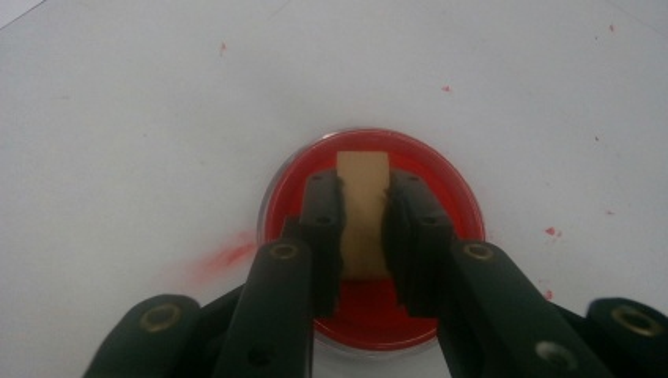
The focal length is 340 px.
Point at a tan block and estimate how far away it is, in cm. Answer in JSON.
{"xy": [363, 207], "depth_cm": 9.9}
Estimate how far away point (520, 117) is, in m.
0.156
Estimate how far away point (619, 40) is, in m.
0.179
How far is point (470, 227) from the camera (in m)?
0.120
